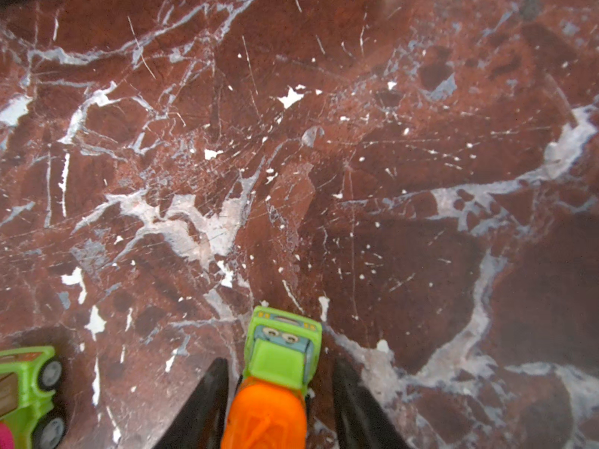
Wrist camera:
* **distance camera to the orange car @ (277,369):** 8.2 centimeters.
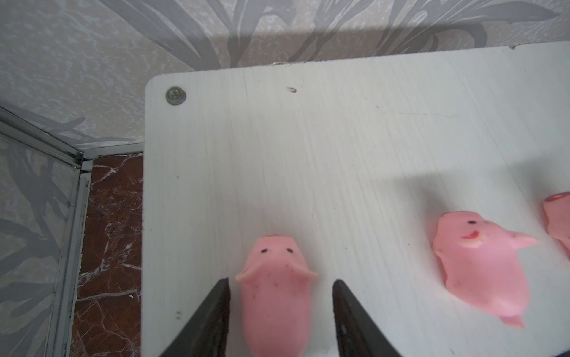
* **distance camera to the pig @ (276,297):** 7.9 centimeters.
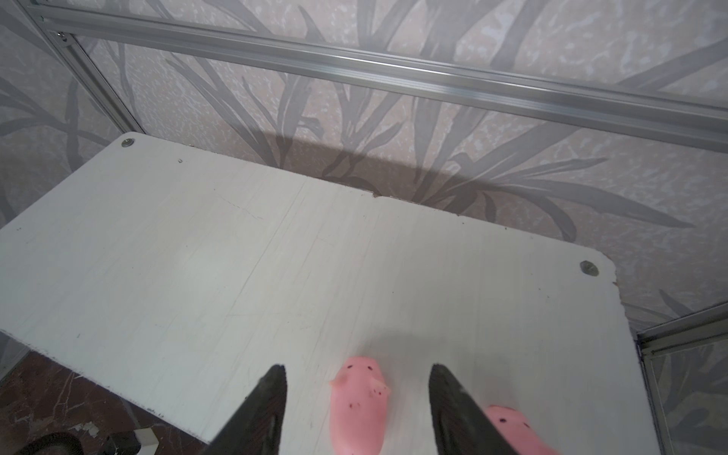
* **distance camera to the spot at (278,249):** 21.2 centimeters.
